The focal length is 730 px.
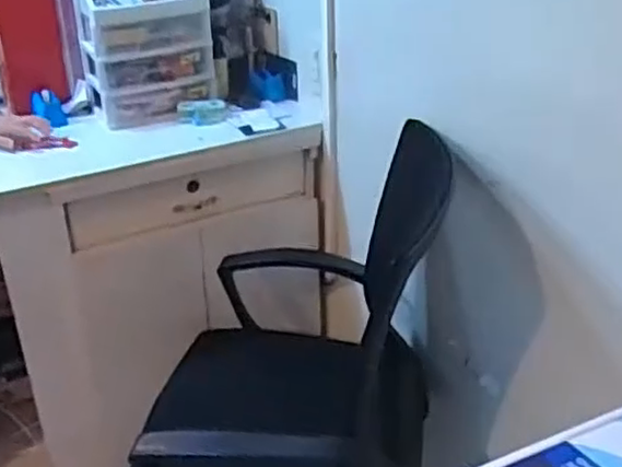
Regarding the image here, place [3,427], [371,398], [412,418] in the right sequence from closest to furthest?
1. [371,398]
2. [412,418]
3. [3,427]

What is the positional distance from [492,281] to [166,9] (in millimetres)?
821

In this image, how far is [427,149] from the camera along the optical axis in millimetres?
1223

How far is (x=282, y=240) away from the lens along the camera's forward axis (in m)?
1.59

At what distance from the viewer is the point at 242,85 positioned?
1.63 meters

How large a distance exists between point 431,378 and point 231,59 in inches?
31.67

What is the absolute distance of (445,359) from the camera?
1.37 meters

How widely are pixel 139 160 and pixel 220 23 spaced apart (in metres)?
0.41

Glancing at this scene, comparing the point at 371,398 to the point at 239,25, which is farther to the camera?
the point at 239,25

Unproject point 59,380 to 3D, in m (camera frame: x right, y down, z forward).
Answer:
(-0.528, 0.307, 1.506)

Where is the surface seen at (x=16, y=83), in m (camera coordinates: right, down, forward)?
(-0.627, -0.320, 1.515)

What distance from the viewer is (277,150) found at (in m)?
1.50

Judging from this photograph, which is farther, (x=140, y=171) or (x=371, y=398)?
(x=140, y=171)

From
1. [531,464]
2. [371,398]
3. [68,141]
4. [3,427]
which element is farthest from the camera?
[3,427]

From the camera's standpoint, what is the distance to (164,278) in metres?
1.52

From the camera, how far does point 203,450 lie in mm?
1021

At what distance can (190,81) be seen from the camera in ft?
5.03

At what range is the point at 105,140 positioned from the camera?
142.3cm

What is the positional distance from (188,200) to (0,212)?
0.36m

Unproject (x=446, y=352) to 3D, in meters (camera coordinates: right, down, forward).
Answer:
(0.246, 0.218, 1.373)

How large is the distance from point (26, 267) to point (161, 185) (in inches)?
11.97

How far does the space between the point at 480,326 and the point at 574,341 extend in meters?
0.28

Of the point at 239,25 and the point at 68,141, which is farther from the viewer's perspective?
the point at 239,25
